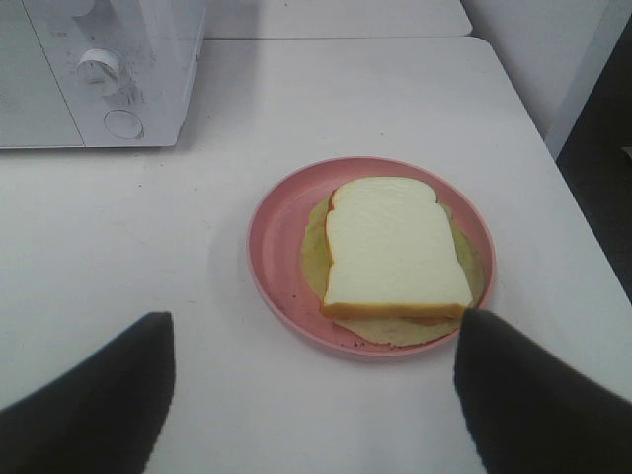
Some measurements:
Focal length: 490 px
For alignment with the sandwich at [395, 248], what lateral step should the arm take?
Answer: 2.7 in right
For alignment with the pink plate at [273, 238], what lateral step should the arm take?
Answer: 1.3 in left
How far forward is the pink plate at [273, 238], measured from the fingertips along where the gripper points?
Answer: 12.2 in
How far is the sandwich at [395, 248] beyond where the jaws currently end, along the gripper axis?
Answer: 9.8 in
